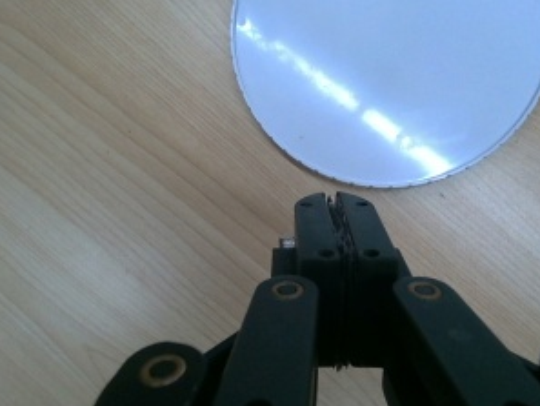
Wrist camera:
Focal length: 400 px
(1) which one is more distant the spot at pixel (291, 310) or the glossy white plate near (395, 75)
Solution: the glossy white plate near (395, 75)
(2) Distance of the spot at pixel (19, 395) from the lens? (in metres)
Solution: 0.262 m
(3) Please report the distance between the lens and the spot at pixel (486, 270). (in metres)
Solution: 0.207 m
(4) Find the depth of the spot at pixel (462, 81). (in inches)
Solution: 7.8 in
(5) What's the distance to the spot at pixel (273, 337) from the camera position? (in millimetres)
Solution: 60 mm
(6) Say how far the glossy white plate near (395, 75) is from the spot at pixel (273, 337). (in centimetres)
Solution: 18.2 cm
